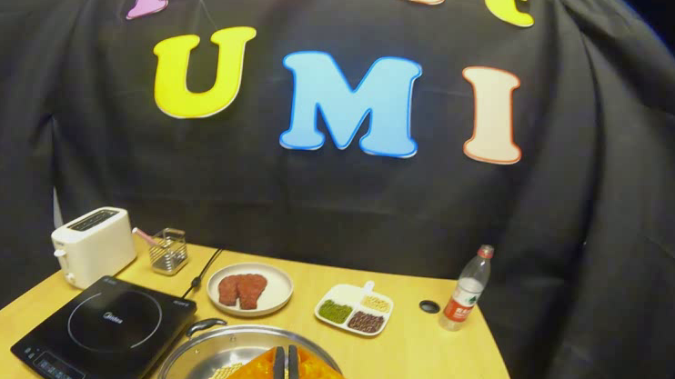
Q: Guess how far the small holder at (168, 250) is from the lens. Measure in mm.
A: Approximately 649mm.
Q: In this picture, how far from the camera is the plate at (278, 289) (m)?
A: Approximately 0.661m.
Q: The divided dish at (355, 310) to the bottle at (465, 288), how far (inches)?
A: Approximately 10.0in.
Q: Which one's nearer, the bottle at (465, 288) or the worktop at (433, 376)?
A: The worktop.
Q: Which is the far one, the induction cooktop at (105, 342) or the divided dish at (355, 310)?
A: The divided dish.
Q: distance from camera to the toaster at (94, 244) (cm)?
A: Approximately 50.7cm.
